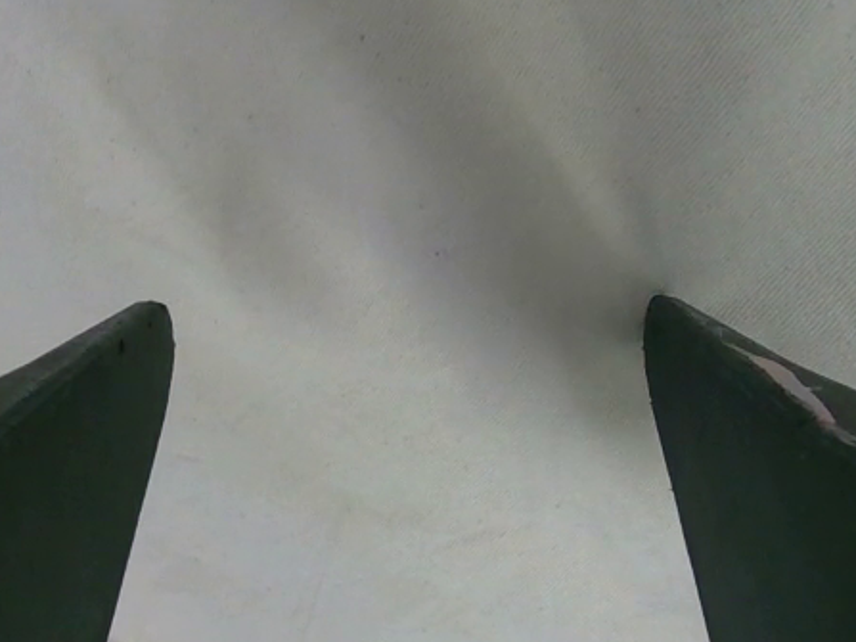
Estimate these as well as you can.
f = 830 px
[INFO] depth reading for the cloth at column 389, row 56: 138 millimeters
